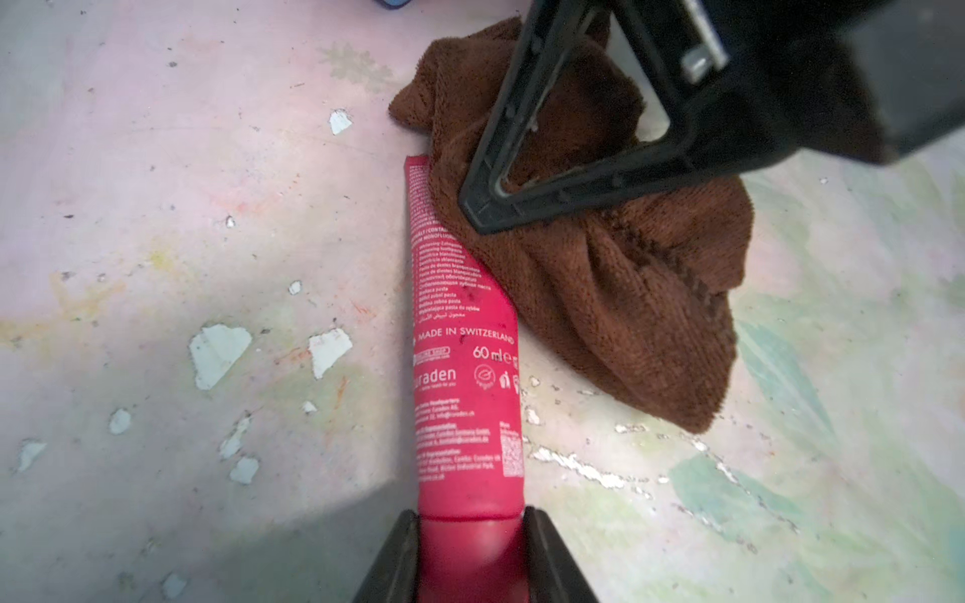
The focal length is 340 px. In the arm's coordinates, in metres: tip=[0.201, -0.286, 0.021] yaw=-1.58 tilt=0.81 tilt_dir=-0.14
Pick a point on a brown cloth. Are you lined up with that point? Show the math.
Brown cloth: at (616, 292)
Where the gripper would land if lowered vertically: (472, 512)
Error right in the picture ≈ 0.038 m
Error up in the picture ≈ 0.054 m
Picture right, in the arm's axes = (cos(yaw), sin(yaw)) = (cos(-1.58), sin(-1.58)) = (-0.009, -1.000)
Picture up, in the arm's axes = (-sin(yaw), cos(yaw)) = (1.000, -0.009)
Move = error right × picture right + error up × picture up = 0.038 × (-0.009, -1.000) + 0.054 × (1.000, -0.009) = (0.054, -0.038) m
New position = tip + move = (0.201, -0.286) + (0.054, -0.038) = (0.255, -0.324) m
Length of the move = √(0.054² + (-0.038)²) = 0.066 m
Lined up (within 0.02 m)? 0.066 ≥ 0.02, so no
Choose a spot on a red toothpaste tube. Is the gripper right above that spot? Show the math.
Red toothpaste tube: at (466, 375)
Where the gripper would land if lowered vertically: (472, 512)
Error right in the picture ≈ -0.003 m
Error up in the picture ≈ 0.034 m
Picture right, in the arm's axes = (cos(yaw), sin(yaw)) = (cos(-1.58), sin(-1.58)) = (-0.009, -1.000)
Picture up, in the arm's axes = (-sin(yaw), cos(yaw)) = (1.000, -0.009)
Move = error right × picture right + error up × picture up = -0.003 × (-0.009, -1.000) + 0.034 × (1.000, -0.009) = (0.034, 0.003) m
New position = tip + move = (0.201, -0.286) + (0.034, 0.003) = (0.235, -0.283) m
Length of the move = √(0.034² + 0.003²) = 0.034 m
Lined up (within 0.02 m)? 0.034 ≥ 0.02, so no
